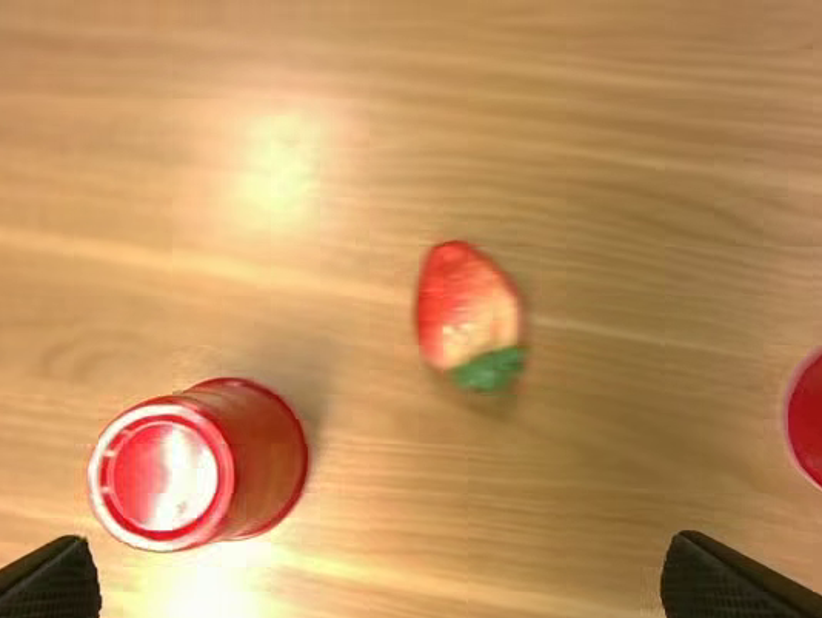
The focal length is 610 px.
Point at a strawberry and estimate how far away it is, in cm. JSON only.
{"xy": [470, 316], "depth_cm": 30.9}
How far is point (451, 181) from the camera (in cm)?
36.6
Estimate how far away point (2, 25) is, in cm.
37.7
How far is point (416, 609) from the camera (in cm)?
34.8
